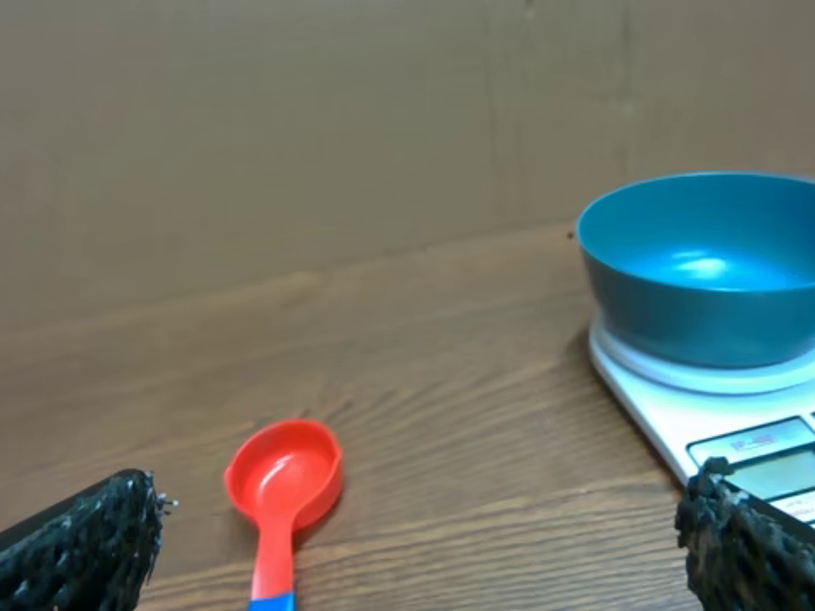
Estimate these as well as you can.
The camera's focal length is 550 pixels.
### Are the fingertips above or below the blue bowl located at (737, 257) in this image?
In the image, the fingertips are below the blue bowl located at (737, 257).

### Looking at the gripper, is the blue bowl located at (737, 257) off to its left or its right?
Right, no doubt.

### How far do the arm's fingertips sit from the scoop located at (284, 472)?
I estimate 25.7 cm.

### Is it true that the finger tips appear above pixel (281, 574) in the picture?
Yes.

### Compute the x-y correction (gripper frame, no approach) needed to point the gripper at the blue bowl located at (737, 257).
Go 21.9 cm right and 6.7 cm down.

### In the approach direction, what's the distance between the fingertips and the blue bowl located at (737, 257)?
Looks like 29.3 cm.

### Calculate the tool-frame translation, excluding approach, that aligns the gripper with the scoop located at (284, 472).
You'd move 8.5 cm left and 16.1 cm down.

